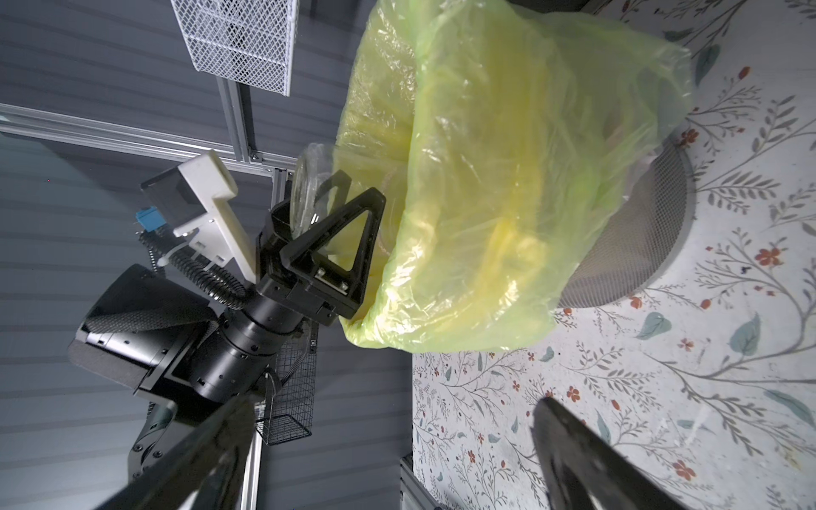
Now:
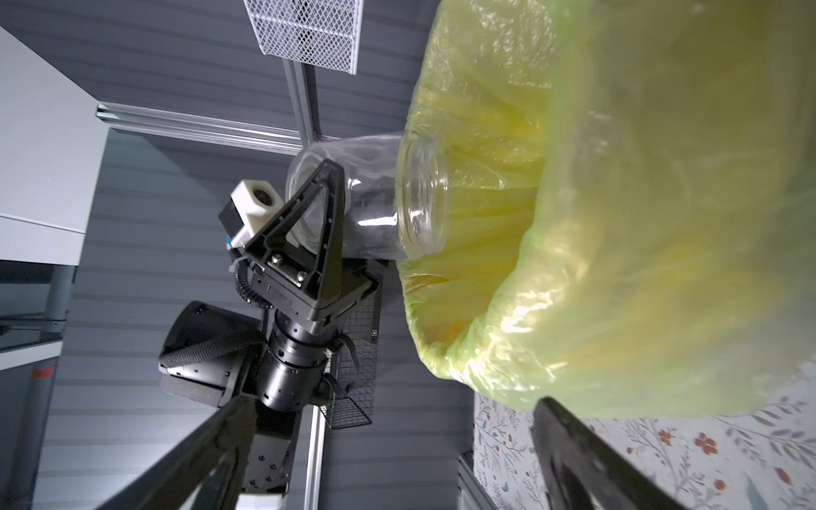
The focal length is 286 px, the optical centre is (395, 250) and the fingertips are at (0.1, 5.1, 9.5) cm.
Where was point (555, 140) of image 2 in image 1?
[412, 153]
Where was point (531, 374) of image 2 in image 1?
[414, 317]
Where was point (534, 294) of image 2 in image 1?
[407, 252]
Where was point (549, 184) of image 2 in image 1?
[410, 180]
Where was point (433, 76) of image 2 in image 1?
[357, 104]
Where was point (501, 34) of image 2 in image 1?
[405, 77]
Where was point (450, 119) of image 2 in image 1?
[372, 140]
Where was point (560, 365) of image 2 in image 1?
[431, 305]
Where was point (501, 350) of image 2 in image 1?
[394, 302]
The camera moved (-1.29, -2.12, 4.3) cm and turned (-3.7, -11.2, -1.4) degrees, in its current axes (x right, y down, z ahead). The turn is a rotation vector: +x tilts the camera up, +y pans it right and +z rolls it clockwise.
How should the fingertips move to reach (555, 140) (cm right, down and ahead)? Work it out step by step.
Same point in image 1: (412, 153)
Lens distortion: small
Corrected for the turn = (412, 153) rotated by (3.7, 11.2, 1.4) degrees = (473, 129)
Disparity in x = 473 − 555 = -82 px
Pixels from centre = 473 − 395 = 78 px
Depth = (focal length × move right − pixels from centre × move ahead) / disparity = (286 × (-1.29) − 78 × 4.3) / (-82) = (-368.94 − 335.4) / (-82) = -704.34 / (-82) = 8.6 cm
Right of the camera ≈ 4.8 cm
Down from the camera ≈ -3.1 cm
Offset = (right, down, depth) − fingertips = (4.8, -3.1, 8.6) − (0.1, 5.1, 9.5) = (4.7, -8.2, -0.9) cm
Would the fingertips close on that exact spot? no
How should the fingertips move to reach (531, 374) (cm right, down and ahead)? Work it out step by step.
Same point in image 1: (414, 317)
Lens distortion: small
Corrected for the turn = (414, 317) rotated by (3.7, 11.2, 1.4) degrees = (470, 301)
Disparity in y = 301 − 374 = -73 px
Pixels from centre = 301 − 250 = 51 px
Depth = (focal length × move down − pixels from centre × move ahead) / disparity = (286 × (-2.12) − 51 × 4.3) / (-73) = (-606.32 − 219.3) / (-73) = -825.62 / (-73) = 11.3 cm
Right of the camera ≈ 5.4 cm
Down from the camera ≈ 4.6 cm
Offset = (right, down, depth) − fingertips = (5.4, 4.6, 11.3) − (0.1, 5.1, 9.5) = (5.3, -0.5, 1.8) cm
Would the fingertips close on that exact spot? no
